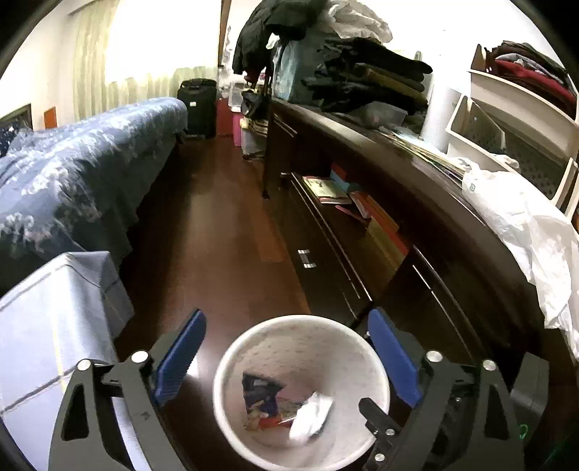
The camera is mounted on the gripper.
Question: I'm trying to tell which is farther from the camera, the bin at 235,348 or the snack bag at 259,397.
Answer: My answer is the snack bag.

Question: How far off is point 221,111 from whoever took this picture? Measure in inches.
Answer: The camera is 83.1 in from point 221,111.

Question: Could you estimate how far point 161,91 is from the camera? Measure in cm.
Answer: 188.1 cm, roughly.

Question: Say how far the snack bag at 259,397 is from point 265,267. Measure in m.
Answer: About 0.626 m apart.

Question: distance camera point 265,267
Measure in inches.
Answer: It's about 37.3 in away.

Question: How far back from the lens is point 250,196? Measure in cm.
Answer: Roughly 137.8 cm from the viewpoint.

